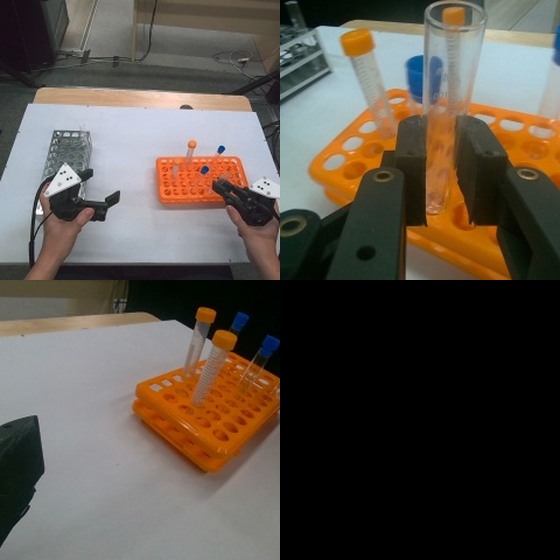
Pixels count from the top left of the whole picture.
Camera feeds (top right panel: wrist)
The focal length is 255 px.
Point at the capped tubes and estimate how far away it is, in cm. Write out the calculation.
Pixel: (370, 82)
Edges: (354, 31), (384, 138)
Size in pixels = sqrt((384 - 354)^2 + (138 - 31)^2) = 111 px
True size ≈ 8.3 cm
Distance = focal length * true size / size in pixels = 255 * 8.3 / 111 = 19.1 cm
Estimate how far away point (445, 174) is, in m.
0.096
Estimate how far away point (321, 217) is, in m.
0.221
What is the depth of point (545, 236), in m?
0.050
